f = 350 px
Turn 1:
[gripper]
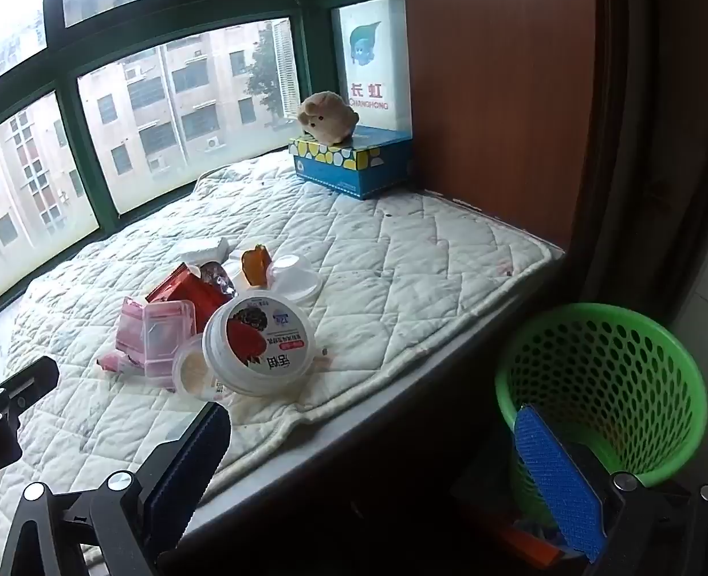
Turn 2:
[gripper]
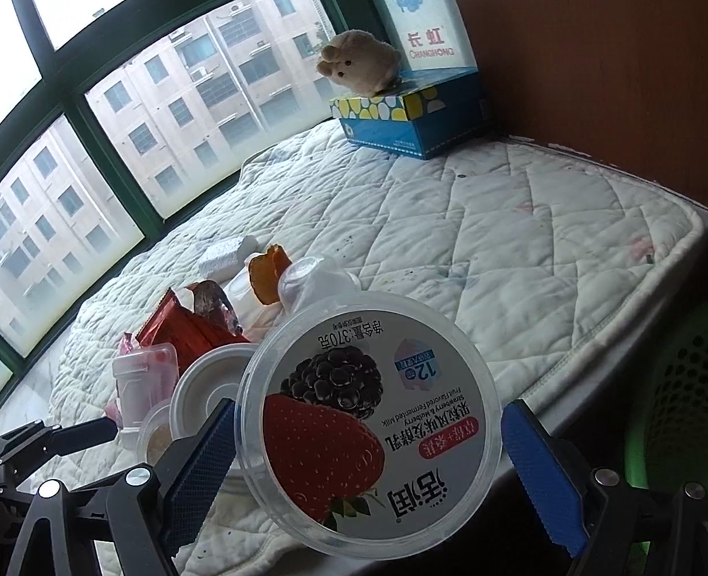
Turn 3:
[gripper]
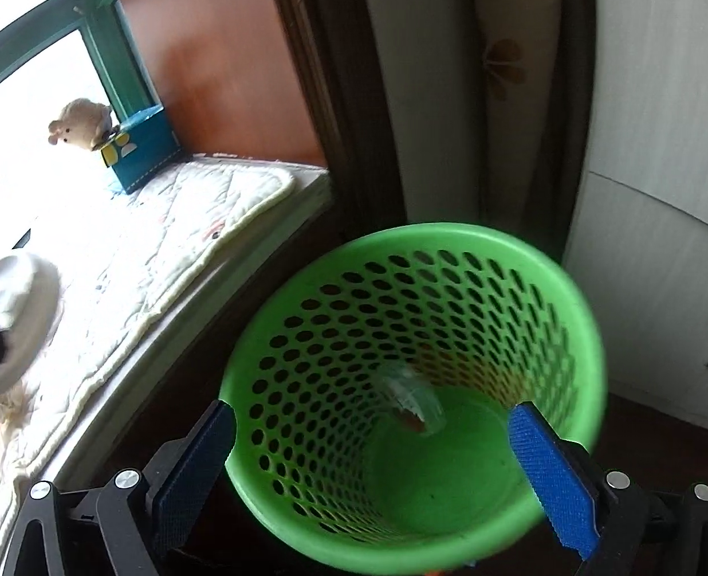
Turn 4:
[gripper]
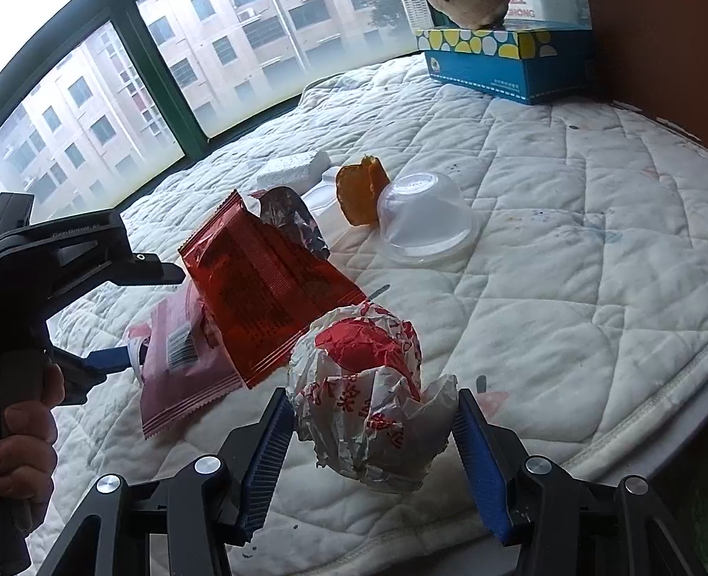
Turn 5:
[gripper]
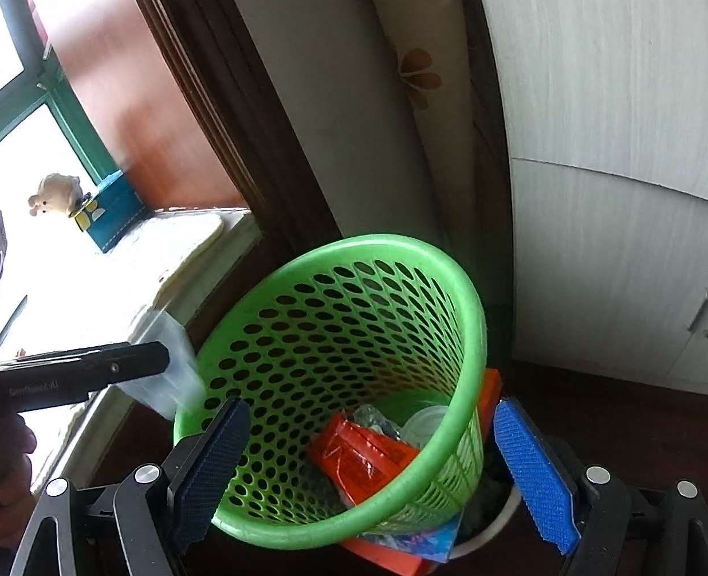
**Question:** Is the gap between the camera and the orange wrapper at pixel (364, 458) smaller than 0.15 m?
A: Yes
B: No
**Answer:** B: No

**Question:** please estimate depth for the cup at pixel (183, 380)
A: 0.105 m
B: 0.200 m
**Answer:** B: 0.200 m

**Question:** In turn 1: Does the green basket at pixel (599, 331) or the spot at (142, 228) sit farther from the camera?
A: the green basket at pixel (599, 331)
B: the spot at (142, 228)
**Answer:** B: the spot at (142, 228)

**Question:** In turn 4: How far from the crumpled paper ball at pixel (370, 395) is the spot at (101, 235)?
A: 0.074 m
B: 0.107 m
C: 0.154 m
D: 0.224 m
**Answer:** C: 0.154 m

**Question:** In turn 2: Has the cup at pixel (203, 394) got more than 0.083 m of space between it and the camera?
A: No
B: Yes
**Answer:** B: Yes

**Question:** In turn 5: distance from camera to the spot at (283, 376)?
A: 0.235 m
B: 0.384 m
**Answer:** B: 0.384 m

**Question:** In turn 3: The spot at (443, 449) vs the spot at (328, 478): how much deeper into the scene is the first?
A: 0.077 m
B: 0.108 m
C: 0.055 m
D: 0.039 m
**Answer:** A: 0.077 m

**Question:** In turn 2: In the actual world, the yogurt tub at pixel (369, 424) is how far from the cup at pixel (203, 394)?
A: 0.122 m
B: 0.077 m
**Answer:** A: 0.122 m

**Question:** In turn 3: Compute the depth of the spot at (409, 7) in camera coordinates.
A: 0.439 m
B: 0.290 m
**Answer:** B: 0.290 m

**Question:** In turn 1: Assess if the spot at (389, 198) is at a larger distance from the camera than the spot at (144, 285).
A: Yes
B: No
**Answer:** A: Yes

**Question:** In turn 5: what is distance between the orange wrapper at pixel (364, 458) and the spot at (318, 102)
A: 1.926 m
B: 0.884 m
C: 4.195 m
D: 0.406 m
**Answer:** D: 0.406 m

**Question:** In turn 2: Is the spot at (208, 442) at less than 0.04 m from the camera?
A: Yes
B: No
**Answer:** B: No

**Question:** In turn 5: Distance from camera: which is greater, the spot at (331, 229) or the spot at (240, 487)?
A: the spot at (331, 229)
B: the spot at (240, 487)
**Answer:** A: the spot at (331, 229)

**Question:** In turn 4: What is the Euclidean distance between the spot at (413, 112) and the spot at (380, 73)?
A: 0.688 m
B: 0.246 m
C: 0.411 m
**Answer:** B: 0.246 m

